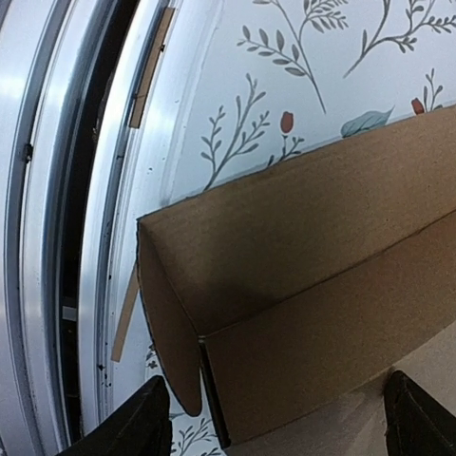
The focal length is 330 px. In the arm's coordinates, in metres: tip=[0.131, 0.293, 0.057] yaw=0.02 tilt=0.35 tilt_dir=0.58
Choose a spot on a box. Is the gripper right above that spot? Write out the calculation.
Box: pixel (409, 246)
Spot straight below the gripper: (277, 393)
Gap right in the picture ~ 0.076 m
Gap up in the picture ~ 0.029 m
Picture right, in the arm's axes = (cos(yaw), sin(yaw)) = (cos(0.02), sin(0.02)) = (1.000, 0.020)
Picture up, in the arm's axes = (-sin(yaw), cos(yaw)) = (-0.020, 1.000)
Move = gap right * picture right + gap up * picture up = 0.076 * (1.000, 0.020) + 0.029 * (-0.020, 1.000) = (0.075, 0.031) m
Target = tip + move = (0.131, 0.293) + (0.075, 0.031) = (0.206, 0.324) m
Length of the move = sqrt(0.075**2 + 0.031**2) = 0.081 m
Lined up (within 0.02 m)? 0.081 >= 0.02, so no
